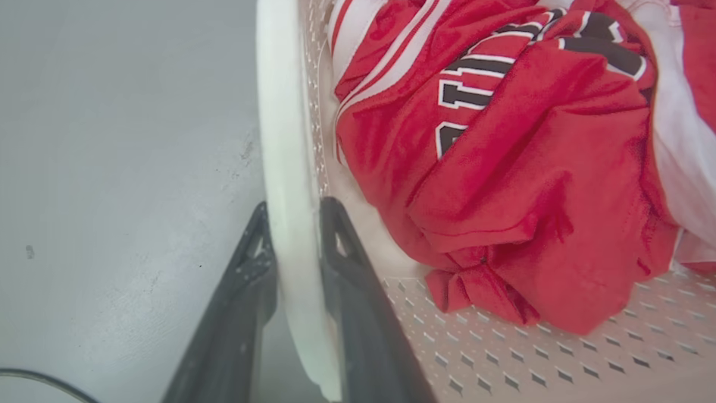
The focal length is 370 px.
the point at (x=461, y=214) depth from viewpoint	0.204 m
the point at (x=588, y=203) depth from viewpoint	0.203 m
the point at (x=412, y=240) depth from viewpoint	0.234 m
